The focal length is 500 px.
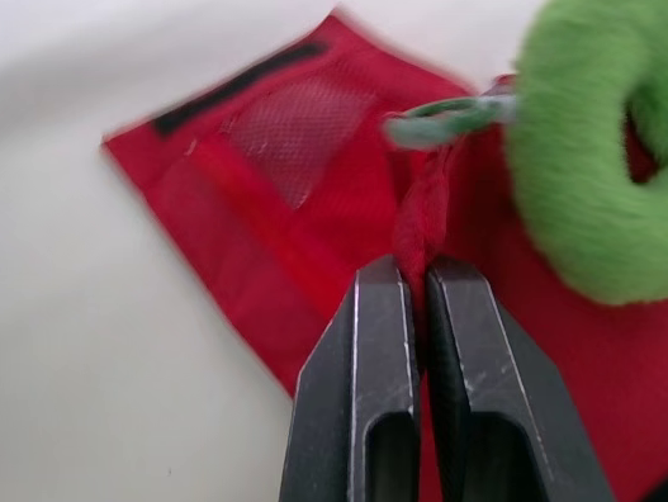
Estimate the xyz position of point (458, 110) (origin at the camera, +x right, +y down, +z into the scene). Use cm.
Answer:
(2.5, -2.8, 9.8)

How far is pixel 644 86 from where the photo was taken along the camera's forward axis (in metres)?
0.104

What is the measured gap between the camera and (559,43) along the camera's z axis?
9.6cm

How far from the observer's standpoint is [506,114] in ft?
0.315

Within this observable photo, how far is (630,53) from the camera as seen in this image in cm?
9.8

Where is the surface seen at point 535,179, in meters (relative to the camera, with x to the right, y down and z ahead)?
(0.041, -0.015, 0.099)

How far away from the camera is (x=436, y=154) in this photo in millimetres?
97

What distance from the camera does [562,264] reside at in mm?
105

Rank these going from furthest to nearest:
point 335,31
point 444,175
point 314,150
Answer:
1. point 335,31
2. point 314,150
3. point 444,175

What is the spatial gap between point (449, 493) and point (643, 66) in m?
0.093

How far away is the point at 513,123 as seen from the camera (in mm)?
97

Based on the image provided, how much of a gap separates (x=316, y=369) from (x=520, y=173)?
0.213 feet

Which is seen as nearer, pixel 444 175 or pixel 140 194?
pixel 444 175

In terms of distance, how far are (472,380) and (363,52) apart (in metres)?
0.278

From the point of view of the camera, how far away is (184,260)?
25.0cm

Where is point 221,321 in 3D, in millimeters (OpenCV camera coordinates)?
(-51, 31, 225)

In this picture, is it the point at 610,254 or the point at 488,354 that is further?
the point at 610,254

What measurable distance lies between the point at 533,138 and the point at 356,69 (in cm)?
19.9

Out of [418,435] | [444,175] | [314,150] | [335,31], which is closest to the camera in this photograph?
[418,435]

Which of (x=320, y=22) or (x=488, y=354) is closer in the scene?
(x=488, y=354)

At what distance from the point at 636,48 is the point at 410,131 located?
5.2cm

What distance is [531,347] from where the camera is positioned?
6.4cm

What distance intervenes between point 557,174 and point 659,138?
32 mm
